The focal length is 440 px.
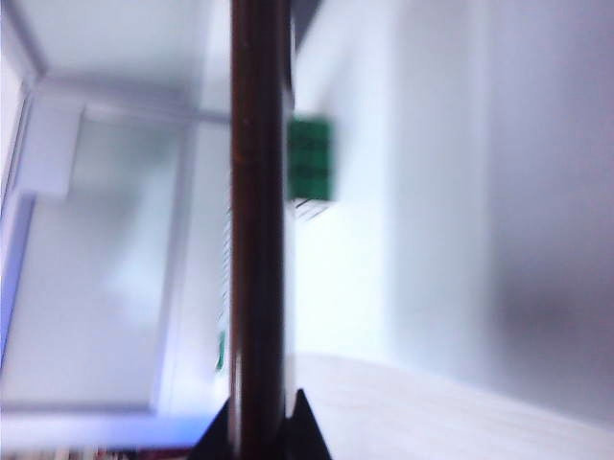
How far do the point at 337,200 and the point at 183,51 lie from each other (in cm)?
54.7

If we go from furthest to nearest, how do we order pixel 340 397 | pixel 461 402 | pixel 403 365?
pixel 340 397, pixel 461 402, pixel 403 365

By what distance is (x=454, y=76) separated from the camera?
6.87 inches

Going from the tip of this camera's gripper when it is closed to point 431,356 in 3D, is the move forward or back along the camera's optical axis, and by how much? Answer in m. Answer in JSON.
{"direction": "forward", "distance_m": 0.078}

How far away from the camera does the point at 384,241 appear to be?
221 millimetres

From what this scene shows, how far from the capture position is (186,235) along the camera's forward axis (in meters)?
0.83

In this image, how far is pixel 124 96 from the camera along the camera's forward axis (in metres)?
0.84

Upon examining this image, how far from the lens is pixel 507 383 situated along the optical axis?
5.33 inches

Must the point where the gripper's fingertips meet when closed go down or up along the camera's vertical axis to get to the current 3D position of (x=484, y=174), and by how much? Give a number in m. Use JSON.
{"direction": "up", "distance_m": 0.056}

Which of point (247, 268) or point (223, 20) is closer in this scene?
point (247, 268)

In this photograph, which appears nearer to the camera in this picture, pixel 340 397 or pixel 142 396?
pixel 340 397

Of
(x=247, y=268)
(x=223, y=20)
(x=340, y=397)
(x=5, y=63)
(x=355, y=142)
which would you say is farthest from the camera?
(x=5, y=63)

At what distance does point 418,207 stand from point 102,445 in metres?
0.73

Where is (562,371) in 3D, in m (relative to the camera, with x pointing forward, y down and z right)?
(0.116, 0.038, 0.066)

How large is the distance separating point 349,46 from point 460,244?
0.18 m

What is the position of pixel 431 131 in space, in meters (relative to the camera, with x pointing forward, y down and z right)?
(0.187, -0.042, 0.051)

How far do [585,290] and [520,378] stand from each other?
0.04m

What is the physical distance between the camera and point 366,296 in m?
0.23

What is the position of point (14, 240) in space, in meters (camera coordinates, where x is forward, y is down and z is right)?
(0.748, 0.020, -0.508)

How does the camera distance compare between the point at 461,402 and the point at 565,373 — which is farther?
the point at 461,402

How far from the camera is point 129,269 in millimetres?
801

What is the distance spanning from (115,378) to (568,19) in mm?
815

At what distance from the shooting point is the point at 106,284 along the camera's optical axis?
30.85 inches

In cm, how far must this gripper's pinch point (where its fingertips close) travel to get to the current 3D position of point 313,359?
36.8

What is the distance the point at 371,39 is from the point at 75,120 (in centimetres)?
75.1

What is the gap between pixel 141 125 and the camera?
87.1 centimetres

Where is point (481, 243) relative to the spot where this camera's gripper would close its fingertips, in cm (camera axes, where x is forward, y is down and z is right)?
(5.5, -3.2, 6.7)
